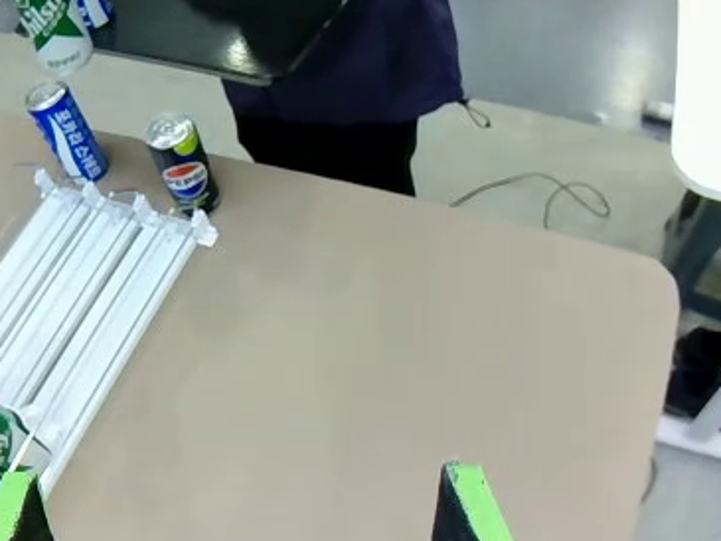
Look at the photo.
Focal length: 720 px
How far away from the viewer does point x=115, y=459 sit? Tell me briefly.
Maybe 24in.
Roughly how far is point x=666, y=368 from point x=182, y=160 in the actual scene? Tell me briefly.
I get 20in.
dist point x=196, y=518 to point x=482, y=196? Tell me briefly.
Estimated: 56in.
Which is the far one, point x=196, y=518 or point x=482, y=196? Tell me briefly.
Point x=482, y=196 is farther.
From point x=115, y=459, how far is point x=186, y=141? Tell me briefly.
It comes to 12in.
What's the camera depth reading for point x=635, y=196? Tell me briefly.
Looks like 71in.
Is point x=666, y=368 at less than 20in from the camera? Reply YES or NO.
NO.
